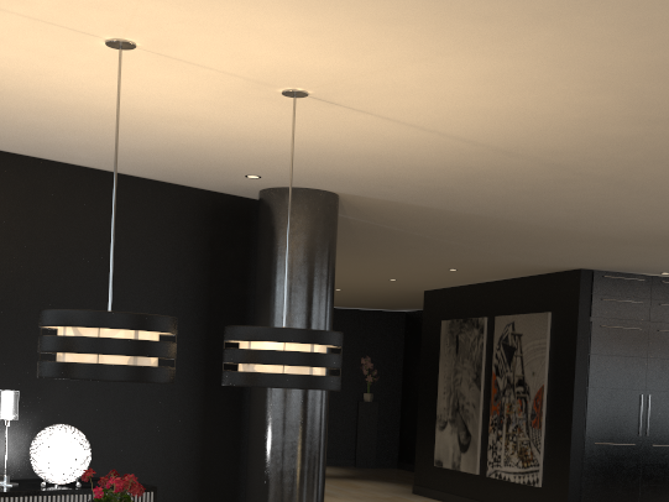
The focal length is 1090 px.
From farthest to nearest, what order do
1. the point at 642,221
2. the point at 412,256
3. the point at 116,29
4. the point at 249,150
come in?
the point at 412,256 > the point at 642,221 > the point at 249,150 > the point at 116,29

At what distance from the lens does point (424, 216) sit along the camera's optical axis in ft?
27.6

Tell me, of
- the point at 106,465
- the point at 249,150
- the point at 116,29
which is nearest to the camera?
the point at 116,29

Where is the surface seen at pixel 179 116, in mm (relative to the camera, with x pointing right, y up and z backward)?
(-770, 657, -5600)

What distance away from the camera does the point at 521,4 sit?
379 centimetres

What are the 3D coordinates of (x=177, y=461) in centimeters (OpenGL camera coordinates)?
(-108, -143, -734)

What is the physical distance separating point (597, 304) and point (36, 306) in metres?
6.42

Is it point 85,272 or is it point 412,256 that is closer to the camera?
point 85,272

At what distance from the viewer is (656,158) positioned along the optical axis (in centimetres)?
602

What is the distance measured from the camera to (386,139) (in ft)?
19.3

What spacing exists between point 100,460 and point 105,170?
6.11 ft

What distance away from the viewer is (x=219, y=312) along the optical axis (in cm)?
767

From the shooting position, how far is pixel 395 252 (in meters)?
10.7

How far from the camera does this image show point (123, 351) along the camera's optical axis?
405 cm

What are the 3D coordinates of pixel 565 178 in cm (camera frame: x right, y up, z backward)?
(138, 42, -668)

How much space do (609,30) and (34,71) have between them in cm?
243

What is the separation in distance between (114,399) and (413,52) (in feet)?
11.9

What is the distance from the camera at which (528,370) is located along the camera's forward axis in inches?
469

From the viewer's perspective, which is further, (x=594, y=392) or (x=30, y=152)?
(x=594, y=392)

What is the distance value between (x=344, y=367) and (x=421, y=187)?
11.9m

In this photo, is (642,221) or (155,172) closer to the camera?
(155,172)

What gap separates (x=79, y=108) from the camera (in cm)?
552

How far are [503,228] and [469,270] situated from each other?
3202 millimetres
